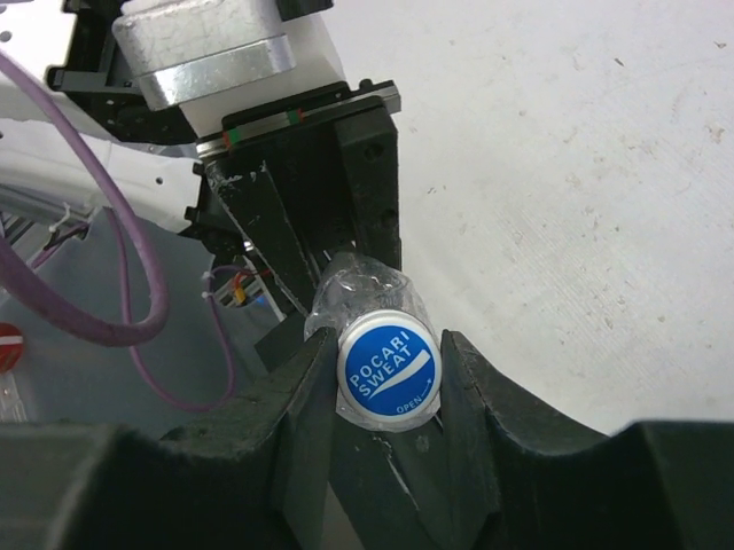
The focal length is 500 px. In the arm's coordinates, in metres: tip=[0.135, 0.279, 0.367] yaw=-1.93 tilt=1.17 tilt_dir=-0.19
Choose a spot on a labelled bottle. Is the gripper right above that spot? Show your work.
Labelled bottle: at (379, 354)
Where the gripper would land: (535, 384)
Offset right in the picture ≈ 0.004 m
Offset up in the picture ≈ -0.008 m (as if seen from straight overhead; perspective puts the point's pixel above the landing spot)
Picture right, in the arm's axes = (cos(yaw), sin(yaw)) = (cos(-1.93), sin(-1.93)) = (-0.352, -0.936)
Picture up, in the arm's axes = (-sin(yaw), cos(yaw)) = (0.936, -0.352)
Move = offset right · picture right + offset up · picture up = 0.004 · (-0.352, -0.936) + (-0.008) · (0.936, -0.352) = (-0.009, -0.001) m
Goal = tip + move = (0.135, 0.279) + (-0.009, -0.001) = (0.126, 0.278) m
Distance to move = √((-0.009)² + (-0.001)²) = 0.009 m
Lined up (within 0.02 m)? 0.009 < 0.02, so yes
